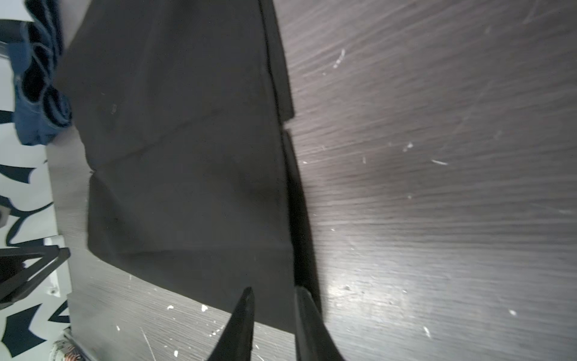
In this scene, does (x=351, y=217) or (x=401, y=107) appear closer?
(x=401, y=107)

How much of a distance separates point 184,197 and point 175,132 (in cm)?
6.7

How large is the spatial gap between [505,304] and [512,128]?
3.38 inches

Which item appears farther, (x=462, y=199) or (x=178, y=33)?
(x=178, y=33)

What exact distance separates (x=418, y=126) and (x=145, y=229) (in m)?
0.321

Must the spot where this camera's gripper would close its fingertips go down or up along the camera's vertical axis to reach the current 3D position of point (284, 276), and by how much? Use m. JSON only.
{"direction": "down", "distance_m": 0.026}

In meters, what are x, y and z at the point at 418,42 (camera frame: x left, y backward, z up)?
(-0.083, -0.119, 0.077)

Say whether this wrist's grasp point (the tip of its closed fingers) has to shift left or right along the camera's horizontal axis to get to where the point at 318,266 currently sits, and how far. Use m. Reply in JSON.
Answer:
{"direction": "right", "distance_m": 0.031}

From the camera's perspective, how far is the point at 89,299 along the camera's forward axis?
468 millimetres

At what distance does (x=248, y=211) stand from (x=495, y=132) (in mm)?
165

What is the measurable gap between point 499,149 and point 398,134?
0.152 feet

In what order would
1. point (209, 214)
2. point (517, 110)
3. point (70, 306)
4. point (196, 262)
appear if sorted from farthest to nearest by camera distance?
1. point (70, 306)
2. point (196, 262)
3. point (209, 214)
4. point (517, 110)

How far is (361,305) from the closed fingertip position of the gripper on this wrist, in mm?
85

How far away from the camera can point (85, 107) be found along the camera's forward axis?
0.370 meters

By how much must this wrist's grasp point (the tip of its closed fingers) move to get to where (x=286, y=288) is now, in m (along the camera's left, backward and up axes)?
(-0.007, -0.079, -0.035)

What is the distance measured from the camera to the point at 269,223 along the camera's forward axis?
17.4 cm

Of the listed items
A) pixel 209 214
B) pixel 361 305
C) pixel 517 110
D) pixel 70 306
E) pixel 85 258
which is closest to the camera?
pixel 517 110

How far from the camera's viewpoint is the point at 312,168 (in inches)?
6.24

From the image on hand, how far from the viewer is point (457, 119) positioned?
11.2 cm

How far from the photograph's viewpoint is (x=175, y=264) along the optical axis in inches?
9.87

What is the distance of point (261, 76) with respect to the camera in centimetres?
17.2

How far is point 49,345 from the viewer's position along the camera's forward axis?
0.554 m

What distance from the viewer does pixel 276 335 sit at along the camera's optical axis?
0.188 metres

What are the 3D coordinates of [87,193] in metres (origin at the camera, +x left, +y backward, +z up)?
(0.407, -0.431, -0.023)

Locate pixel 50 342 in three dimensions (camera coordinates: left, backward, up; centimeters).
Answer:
(63.0, -55.7, -41.4)

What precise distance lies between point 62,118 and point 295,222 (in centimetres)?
54.1

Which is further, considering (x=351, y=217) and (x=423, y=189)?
(x=351, y=217)
